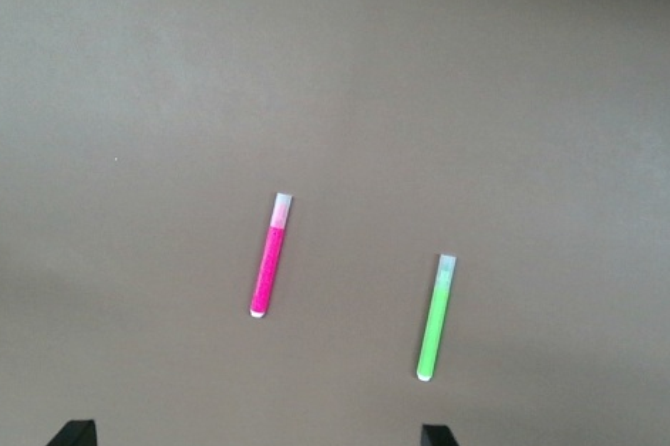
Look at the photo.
If the magenta pen @ (270, 256) tows the green pen @ (435, 317) behind it, which way is the pair heading in the image, right or left?
1: left 2: right
Answer: 1: left
From the camera's perspective, should a hand pushing the green pen @ (435, 317) sideways away from the gripper start on its left or right side?
1: right 2: left
Answer: 2: left
